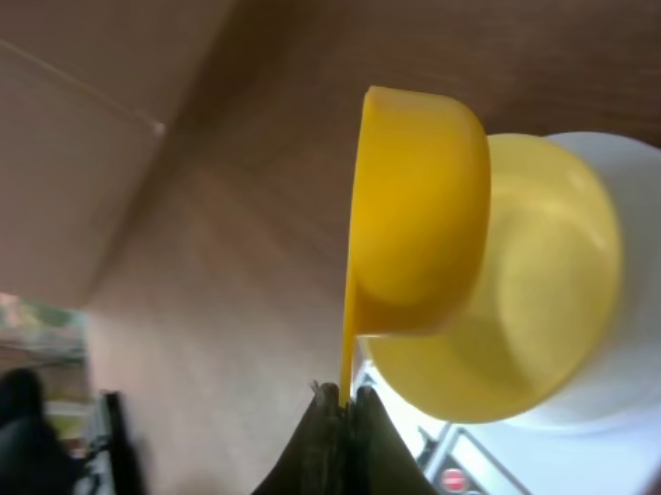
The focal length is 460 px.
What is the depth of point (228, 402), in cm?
42.0
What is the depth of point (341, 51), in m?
0.495
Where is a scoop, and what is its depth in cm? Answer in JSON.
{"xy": [420, 199], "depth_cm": 10.1}
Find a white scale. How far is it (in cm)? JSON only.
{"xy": [595, 443], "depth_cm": 18.3}
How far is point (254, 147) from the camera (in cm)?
56.5
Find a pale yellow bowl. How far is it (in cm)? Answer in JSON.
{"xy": [476, 371], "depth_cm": 20.8}
